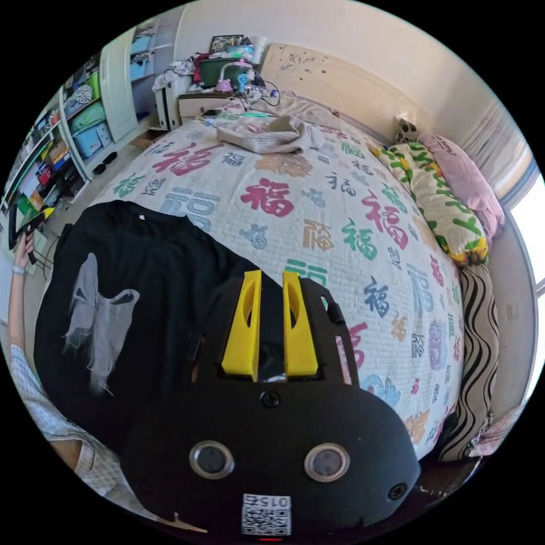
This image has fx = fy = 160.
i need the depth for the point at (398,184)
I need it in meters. 0.766 m
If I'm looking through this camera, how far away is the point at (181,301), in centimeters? 29.5 cm
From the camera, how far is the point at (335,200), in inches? 19.7 in
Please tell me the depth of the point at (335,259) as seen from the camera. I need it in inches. 15.8 in
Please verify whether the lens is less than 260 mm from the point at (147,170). no
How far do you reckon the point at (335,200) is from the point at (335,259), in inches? 9.8 in
